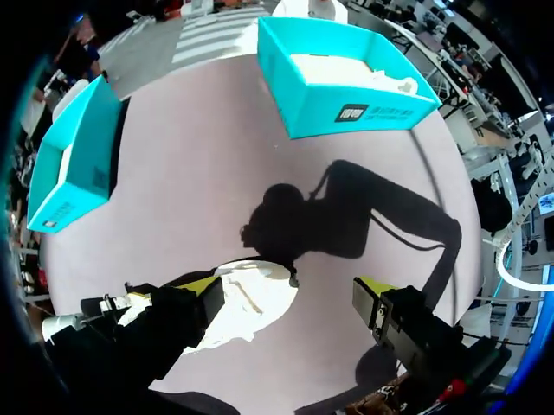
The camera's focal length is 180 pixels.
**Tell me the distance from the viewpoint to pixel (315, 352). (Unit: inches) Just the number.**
10.3

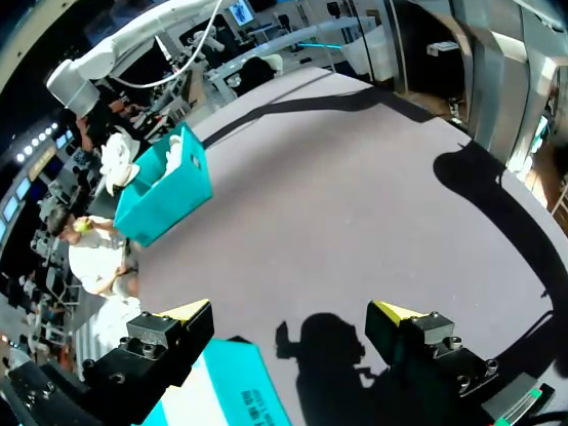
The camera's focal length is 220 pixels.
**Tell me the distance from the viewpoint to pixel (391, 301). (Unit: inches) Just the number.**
10.9

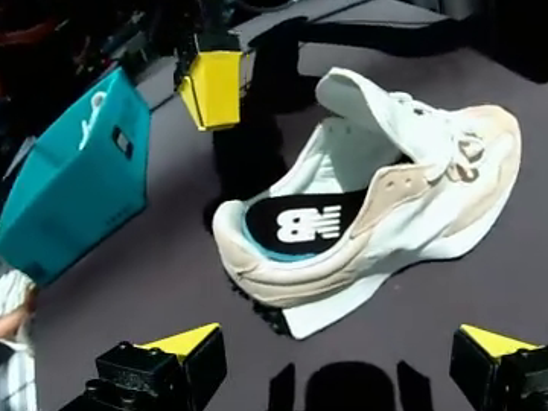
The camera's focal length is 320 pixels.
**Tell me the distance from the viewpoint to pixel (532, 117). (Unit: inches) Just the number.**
10.9

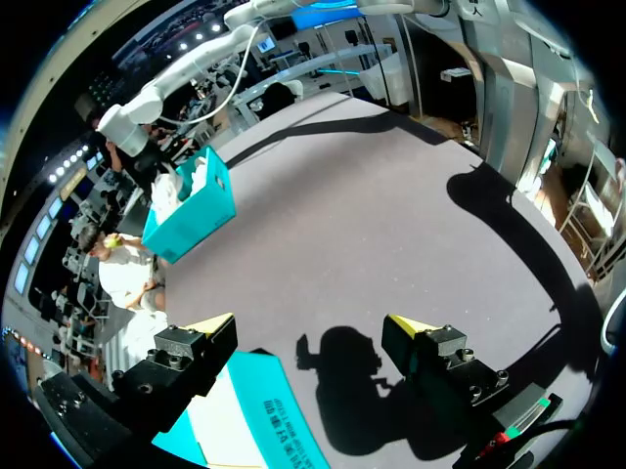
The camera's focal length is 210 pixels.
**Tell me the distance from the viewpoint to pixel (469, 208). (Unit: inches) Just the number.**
12.9

